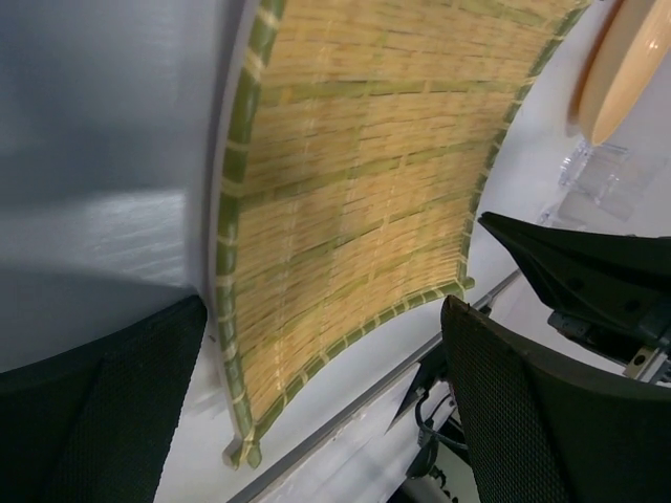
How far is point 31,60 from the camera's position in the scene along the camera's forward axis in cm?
7.8

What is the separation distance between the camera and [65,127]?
8.8 cm

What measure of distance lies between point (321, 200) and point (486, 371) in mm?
90

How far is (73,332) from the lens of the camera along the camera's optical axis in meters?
0.115

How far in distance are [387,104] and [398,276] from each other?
0.121 meters

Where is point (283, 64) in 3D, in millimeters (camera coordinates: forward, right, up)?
(117, -15, 55)

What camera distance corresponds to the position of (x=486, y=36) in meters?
0.193

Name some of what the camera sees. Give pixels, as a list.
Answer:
- clear cup (603, 177)

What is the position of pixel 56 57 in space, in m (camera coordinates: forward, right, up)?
(0.081, -0.055, 0.039)

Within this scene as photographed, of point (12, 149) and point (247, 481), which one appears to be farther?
point (247, 481)

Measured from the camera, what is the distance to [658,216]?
1.885ft

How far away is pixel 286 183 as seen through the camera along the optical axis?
5.64 inches

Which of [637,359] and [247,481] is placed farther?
[247,481]

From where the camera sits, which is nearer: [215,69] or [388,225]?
[215,69]

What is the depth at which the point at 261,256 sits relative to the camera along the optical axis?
0.151 m

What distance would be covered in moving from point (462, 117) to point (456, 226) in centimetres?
8.5

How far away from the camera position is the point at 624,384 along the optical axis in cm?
7.2

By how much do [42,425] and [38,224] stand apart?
4.8 cm
